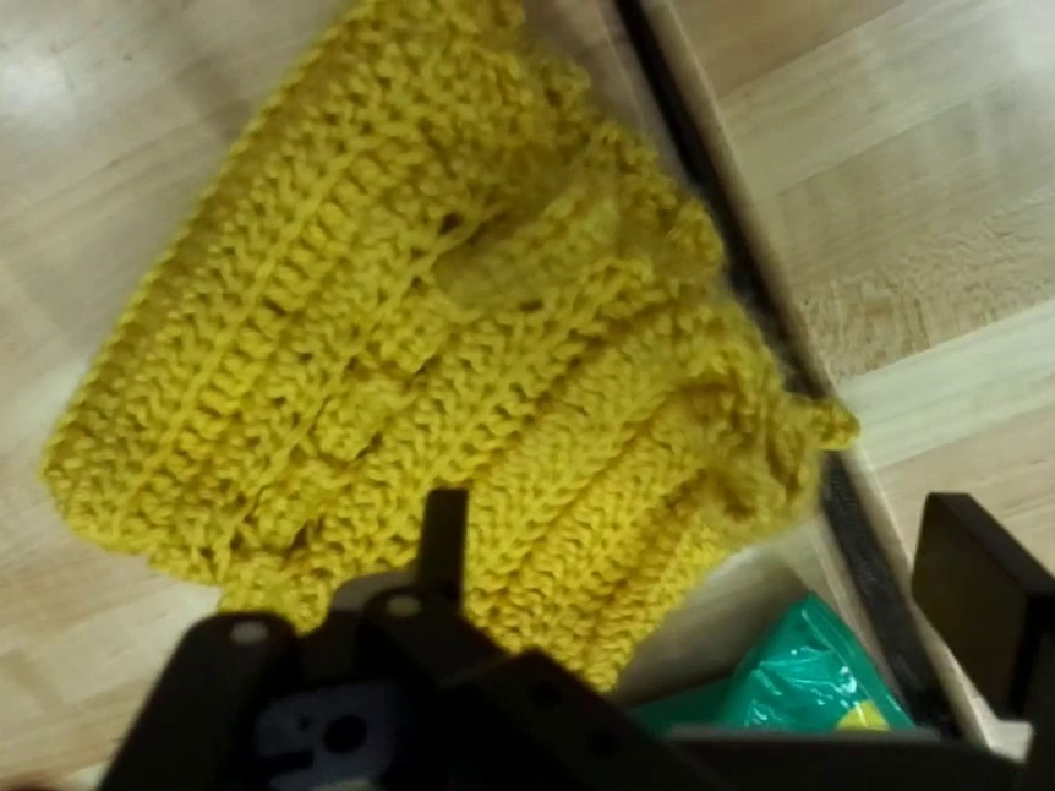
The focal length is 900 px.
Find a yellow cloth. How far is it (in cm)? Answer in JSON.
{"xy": [432, 314], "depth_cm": 21.5}
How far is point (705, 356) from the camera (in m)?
0.210
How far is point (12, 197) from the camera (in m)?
0.260
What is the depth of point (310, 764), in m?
0.113
